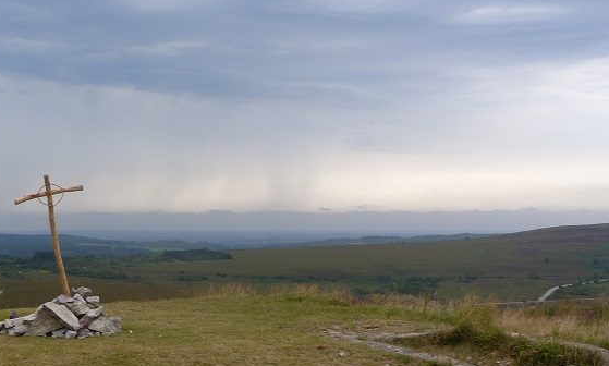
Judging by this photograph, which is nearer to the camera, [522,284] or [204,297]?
[204,297]

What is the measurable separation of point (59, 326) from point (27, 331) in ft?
2.08

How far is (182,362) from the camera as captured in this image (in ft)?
30.6

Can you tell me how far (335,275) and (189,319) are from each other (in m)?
57.3

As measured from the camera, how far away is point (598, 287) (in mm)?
49687

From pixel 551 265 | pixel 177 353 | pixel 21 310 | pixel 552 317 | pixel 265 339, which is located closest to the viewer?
pixel 177 353

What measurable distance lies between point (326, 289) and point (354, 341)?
793cm

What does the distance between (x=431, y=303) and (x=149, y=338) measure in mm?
9777

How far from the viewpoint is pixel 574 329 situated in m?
15.1

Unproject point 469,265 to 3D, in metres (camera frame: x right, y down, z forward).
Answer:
(20.00, 10.33, 74.98)

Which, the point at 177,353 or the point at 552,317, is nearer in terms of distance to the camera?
the point at 177,353

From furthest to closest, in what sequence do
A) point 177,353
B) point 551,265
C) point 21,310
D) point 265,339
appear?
point 551,265
point 21,310
point 265,339
point 177,353

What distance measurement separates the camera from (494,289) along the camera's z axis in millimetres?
54353

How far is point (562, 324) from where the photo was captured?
1588cm

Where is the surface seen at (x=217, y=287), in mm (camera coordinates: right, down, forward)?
(-3369, 4033, 22185)

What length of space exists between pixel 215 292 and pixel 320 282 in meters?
46.3

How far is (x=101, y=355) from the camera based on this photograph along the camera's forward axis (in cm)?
938

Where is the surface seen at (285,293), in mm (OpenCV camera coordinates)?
(-610, 3526, 18475)

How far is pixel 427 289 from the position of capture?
48908mm

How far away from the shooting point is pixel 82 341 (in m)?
10.8

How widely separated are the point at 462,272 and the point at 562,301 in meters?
49.3

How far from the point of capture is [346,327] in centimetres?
1405

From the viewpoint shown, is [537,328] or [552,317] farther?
[552,317]
